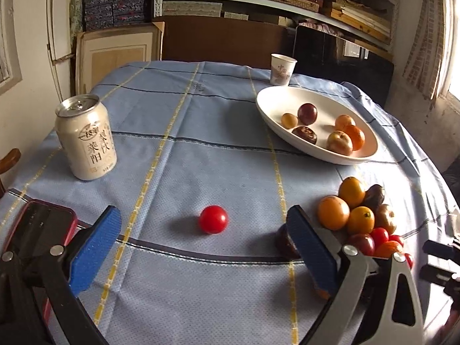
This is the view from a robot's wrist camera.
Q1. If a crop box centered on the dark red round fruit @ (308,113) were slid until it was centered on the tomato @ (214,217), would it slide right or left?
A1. Left

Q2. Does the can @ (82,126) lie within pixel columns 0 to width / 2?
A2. Yes

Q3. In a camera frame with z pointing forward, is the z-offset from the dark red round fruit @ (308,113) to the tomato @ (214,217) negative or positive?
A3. Negative

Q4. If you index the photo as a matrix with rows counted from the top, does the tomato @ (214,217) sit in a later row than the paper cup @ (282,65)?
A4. Yes

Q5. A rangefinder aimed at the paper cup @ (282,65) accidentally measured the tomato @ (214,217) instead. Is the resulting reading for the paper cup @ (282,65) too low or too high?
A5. Too low

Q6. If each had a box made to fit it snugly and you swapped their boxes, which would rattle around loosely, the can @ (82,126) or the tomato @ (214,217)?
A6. The tomato

